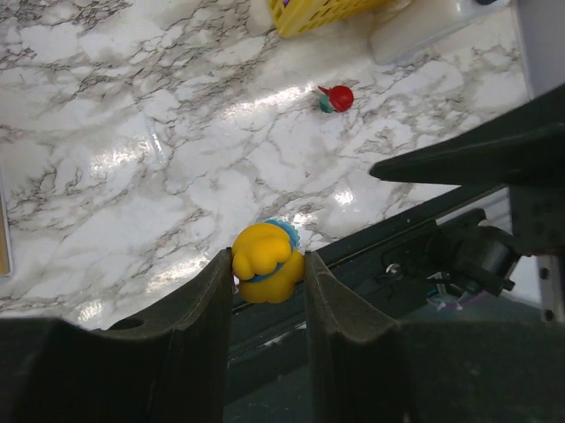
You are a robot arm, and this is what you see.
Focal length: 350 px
> How far is it from the yellow duck located at (265, 254) over to the small red toy located at (336, 99)?
36.2 cm
> Order the small red toy located at (336, 99) and the spot at (435, 225) by distance to the camera: which is closest?
the small red toy located at (336, 99)
> The yellow duck located at (265, 254): less than 6.6 cm from camera? Answer yes or no.
no
> Taking depth into account, what's the distance between the spot at (174, 387) and the spot at (198, 352)?
1.8 cm
